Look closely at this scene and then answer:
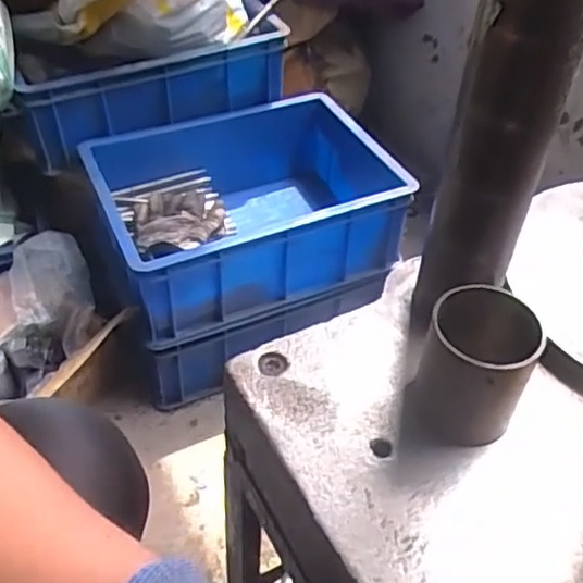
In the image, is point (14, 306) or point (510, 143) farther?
point (14, 306)

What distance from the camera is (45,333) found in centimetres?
98.5

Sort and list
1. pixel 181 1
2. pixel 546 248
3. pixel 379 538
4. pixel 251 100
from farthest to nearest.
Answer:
pixel 251 100 > pixel 181 1 > pixel 546 248 > pixel 379 538

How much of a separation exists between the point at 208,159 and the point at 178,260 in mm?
298

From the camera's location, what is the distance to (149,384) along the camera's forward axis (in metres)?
0.97

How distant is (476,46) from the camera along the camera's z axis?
407mm

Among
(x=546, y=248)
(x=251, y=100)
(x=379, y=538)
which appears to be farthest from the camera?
(x=251, y=100)

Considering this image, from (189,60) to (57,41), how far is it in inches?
7.66

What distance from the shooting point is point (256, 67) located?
105.1 cm

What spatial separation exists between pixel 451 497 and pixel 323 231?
0.47 metres

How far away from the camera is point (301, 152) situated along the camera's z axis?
1123mm

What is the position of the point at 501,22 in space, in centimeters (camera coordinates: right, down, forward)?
(11.8, -15.1, 38.4)

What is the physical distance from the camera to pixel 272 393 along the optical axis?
1.633 feet

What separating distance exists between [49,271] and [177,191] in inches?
8.66

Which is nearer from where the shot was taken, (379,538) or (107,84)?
(379,538)

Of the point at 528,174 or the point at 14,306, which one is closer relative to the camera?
the point at 528,174

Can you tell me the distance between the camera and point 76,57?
1027 mm

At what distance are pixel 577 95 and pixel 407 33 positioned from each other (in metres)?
0.37

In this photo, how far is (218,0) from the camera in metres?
1.03

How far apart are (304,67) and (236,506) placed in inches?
36.74

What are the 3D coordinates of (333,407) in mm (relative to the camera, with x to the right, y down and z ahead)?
(30, 81, 493)

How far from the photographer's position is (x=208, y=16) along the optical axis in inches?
40.10

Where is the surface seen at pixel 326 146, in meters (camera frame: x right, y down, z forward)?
(0.057, -0.233, 1.107)
